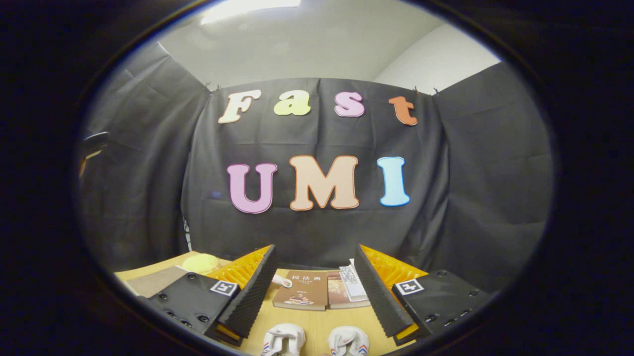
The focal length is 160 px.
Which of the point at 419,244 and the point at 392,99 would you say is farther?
the point at 392,99

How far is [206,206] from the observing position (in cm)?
81.7

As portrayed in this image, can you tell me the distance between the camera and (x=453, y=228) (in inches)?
26.21

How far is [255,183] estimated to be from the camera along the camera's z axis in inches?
34.59

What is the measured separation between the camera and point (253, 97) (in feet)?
3.124

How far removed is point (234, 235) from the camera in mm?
815

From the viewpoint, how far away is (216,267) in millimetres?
462

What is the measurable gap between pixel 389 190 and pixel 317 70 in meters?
2.093

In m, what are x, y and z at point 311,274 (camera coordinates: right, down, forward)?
(-0.039, 0.429, 0.573)

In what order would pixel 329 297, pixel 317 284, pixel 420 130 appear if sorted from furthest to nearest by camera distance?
pixel 420 130
pixel 317 284
pixel 329 297

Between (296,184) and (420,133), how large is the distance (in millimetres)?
864

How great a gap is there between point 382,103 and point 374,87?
176 mm

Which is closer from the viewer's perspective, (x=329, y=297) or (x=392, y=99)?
(x=329, y=297)

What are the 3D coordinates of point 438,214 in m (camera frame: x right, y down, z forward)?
(0.690, 0.207, 0.760)

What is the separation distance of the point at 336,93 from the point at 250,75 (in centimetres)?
149.3

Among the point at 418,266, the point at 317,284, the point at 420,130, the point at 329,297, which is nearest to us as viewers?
the point at 329,297

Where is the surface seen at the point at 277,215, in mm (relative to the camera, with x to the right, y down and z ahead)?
(-236, 199, 854)

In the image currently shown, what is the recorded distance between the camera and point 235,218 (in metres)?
0.835

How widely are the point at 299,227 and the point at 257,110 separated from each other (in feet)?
2.966

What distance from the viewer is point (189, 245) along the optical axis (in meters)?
0.750

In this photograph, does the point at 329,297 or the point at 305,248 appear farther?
the point at 305,248

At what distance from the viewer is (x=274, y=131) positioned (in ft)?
2.989

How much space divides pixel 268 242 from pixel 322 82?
1.262m
